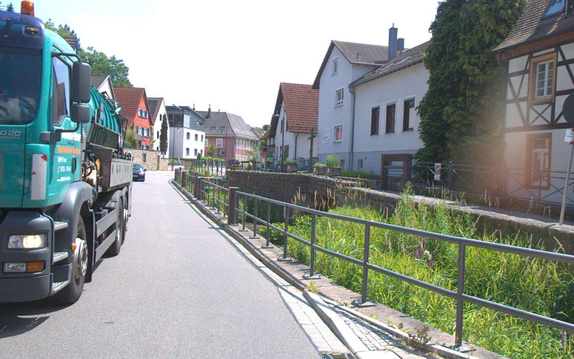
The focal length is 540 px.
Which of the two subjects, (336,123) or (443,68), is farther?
(336,123)

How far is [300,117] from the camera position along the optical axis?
55.3 meters

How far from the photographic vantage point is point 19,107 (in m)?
6.02

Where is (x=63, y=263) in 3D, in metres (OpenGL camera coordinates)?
(-2.36, -0.84, -5.73)

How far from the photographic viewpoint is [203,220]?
63.0 ft

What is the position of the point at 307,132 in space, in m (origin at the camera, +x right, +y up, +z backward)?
(2.00, 4.48, -54.00)

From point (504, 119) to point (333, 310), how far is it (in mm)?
17610

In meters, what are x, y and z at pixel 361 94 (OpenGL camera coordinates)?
(5.33, 5.82, -39.08)

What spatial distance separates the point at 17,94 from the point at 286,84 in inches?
2071

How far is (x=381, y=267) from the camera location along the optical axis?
6.79 meters

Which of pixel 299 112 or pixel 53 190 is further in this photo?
pixel 299 112

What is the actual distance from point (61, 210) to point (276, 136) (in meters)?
56.7

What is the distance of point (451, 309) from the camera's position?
6.34 metres

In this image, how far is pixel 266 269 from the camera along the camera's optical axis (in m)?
9.52

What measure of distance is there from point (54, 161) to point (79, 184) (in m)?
1.02

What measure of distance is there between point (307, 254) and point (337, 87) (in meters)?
34.8

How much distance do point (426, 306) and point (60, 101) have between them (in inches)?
183

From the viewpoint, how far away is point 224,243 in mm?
12836

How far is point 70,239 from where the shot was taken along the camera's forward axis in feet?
19.7

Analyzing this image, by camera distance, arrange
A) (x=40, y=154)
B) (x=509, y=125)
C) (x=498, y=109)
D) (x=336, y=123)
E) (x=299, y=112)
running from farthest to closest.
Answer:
(x=299, y=112) → (x=336, y=123) → (x=498, y=109) → (x=509, y=125) → (x=40, y=154)

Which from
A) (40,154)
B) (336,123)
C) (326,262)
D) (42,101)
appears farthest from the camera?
(336,123)

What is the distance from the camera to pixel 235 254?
11032 millimetres

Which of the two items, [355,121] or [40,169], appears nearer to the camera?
[40,169]
